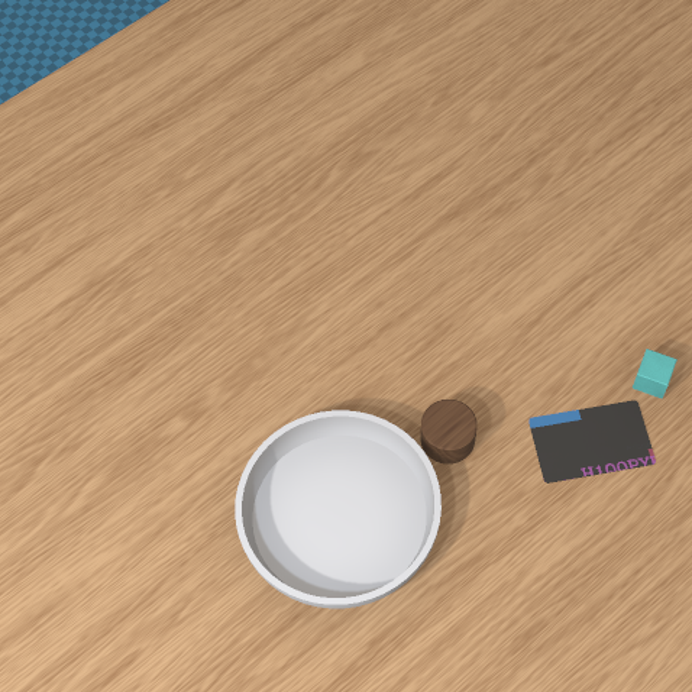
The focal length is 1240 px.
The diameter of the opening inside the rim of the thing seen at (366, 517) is 137 millimeters.
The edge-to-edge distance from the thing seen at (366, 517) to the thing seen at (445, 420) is 7 millimeters.
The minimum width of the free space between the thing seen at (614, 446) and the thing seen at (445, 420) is 43 millimeters.
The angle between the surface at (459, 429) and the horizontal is 0 deg.
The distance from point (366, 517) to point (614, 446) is 194 millimeters.
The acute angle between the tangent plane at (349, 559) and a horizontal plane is 0 deg.
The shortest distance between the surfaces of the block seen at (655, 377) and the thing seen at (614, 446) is 9 millimeters.
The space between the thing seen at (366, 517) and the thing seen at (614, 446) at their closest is 81 millimeters.
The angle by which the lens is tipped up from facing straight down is 28 deg.
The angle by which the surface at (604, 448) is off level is 0 deg.
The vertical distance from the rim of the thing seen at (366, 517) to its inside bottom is 23 millimeters.
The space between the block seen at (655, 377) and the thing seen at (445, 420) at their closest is 128 millimeters.
